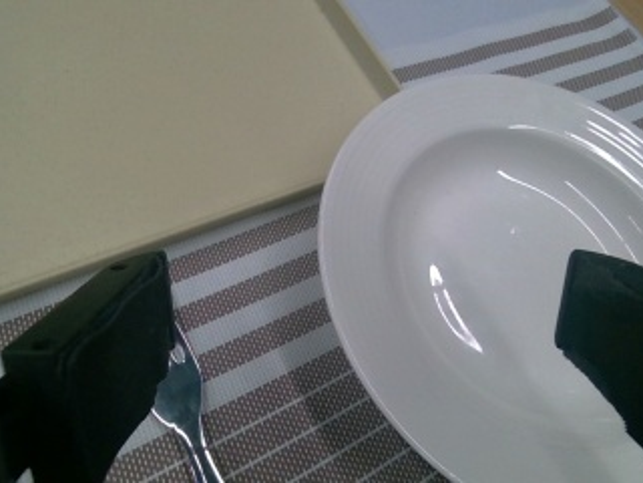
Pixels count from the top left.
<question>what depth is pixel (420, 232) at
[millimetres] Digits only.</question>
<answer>216</answer>
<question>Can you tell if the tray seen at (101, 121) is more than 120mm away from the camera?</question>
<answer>yes</answer>
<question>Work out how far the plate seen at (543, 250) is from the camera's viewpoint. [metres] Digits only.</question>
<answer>0.227</answer>
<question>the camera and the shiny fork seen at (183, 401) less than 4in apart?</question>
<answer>no</answer>
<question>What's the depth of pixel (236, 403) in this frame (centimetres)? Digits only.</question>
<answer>17.6</answer>
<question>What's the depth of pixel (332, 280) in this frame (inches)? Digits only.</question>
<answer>6.7</answer>
